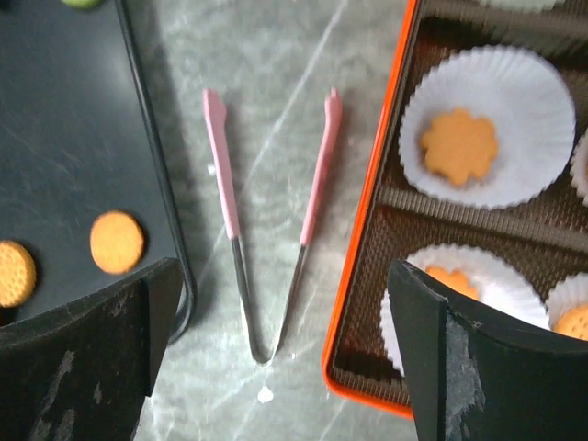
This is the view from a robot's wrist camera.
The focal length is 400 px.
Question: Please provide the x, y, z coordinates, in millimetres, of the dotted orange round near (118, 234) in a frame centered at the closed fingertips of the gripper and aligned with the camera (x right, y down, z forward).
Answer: (-124, -7, 134)

